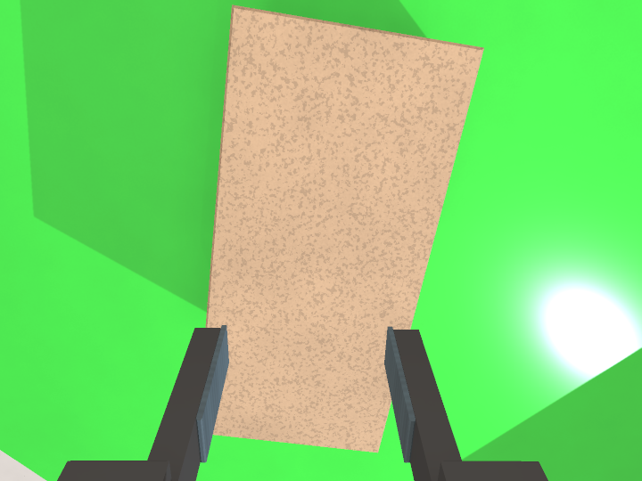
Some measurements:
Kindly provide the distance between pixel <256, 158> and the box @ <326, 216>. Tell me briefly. Close to 31 millimetres.
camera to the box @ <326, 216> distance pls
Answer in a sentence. The depth is 181 millimetres.
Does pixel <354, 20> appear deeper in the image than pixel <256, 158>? Yes.
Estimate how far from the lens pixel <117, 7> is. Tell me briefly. Approximately 233 millimetres.
